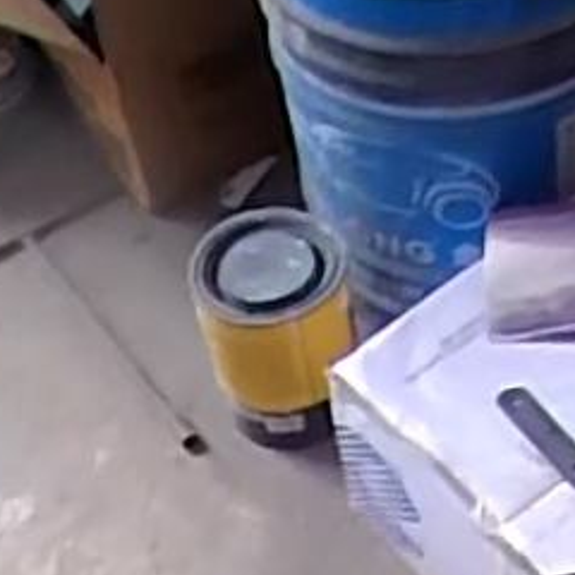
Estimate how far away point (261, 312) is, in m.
1.02
